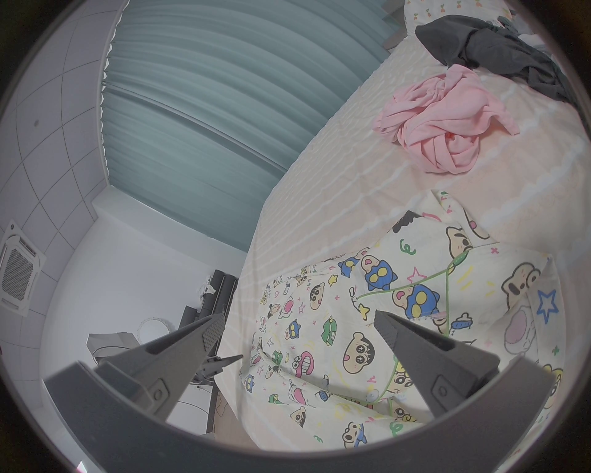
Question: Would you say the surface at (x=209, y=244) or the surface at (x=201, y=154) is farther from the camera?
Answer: the surface at (x=209, y=244)

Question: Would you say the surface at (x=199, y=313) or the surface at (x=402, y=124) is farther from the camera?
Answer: the surface at (x=199, y=313)

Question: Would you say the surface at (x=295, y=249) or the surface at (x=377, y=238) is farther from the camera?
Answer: the surface at (x=295, y=249)

